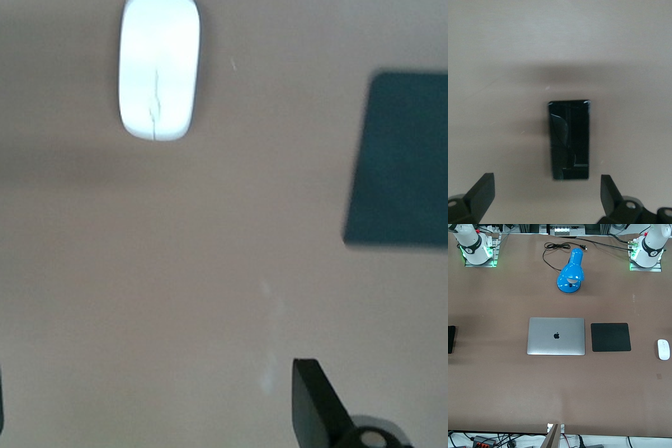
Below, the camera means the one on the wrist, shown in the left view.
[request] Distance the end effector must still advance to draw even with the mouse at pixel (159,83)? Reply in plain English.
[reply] The forward offset of the mouse at pixel (159,83) from the gripper's fingertips along the gripper's pointing direction is 0.225 metres.
